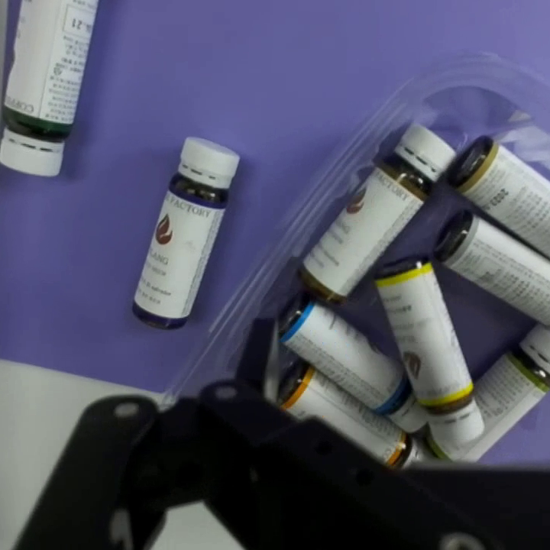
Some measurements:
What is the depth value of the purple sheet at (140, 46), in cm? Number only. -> 22.2
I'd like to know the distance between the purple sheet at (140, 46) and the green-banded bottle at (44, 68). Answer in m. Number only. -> 0.037
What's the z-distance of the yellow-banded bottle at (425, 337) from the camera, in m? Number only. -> 0.219
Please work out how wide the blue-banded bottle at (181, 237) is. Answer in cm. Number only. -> 2.3
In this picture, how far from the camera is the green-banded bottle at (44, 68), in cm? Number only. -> 20.3
